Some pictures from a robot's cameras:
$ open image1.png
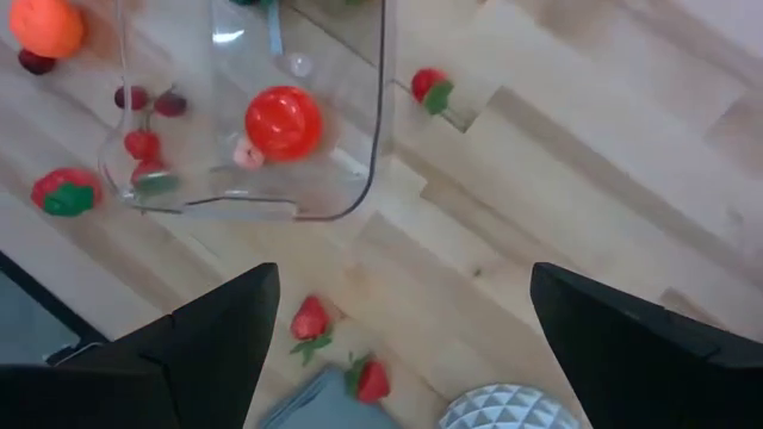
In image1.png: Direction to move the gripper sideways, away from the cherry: right.
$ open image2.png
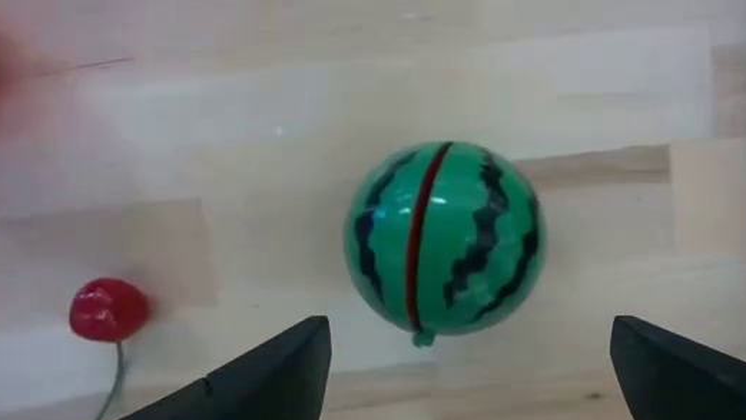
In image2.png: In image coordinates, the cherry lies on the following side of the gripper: left.
